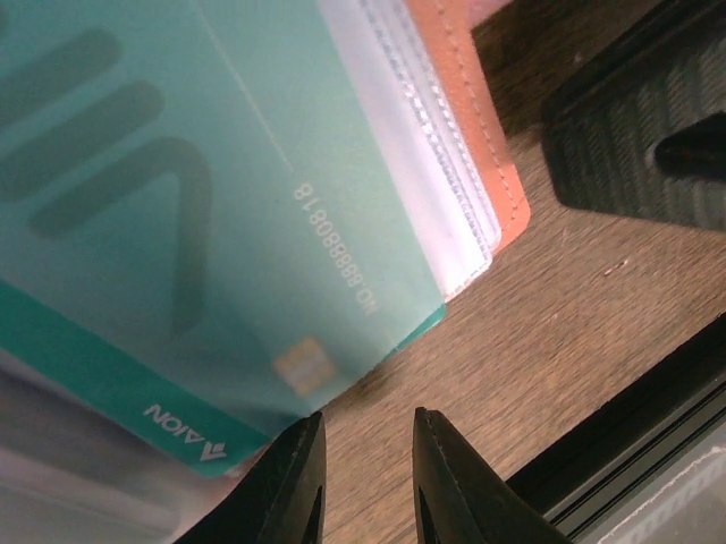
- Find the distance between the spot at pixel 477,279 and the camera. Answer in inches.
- Approx. 4.0 inches
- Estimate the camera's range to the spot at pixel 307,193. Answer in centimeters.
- Approx. 6.1 centimeters
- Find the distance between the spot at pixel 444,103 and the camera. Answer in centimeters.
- Approx. 6.5 centimeters
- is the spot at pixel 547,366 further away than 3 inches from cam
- Yes
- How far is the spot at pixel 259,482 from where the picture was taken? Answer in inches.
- Approx. 2.5 inches
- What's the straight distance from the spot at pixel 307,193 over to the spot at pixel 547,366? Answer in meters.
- Approx. 0.102 meters
